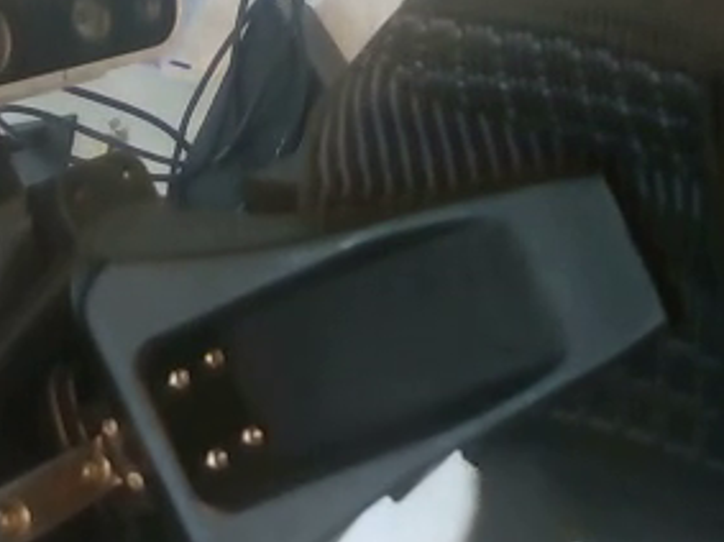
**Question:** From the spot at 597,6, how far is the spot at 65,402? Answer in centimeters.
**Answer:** 9.5 cm.

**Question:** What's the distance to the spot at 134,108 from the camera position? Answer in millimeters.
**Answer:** 932 mm.

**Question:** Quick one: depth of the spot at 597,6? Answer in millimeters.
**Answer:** 174 mm.

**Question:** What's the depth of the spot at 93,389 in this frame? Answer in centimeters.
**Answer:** 21.6 cm.

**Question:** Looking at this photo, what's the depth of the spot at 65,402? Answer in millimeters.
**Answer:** 218 mm.

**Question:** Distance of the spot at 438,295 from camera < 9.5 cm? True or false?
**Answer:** False.

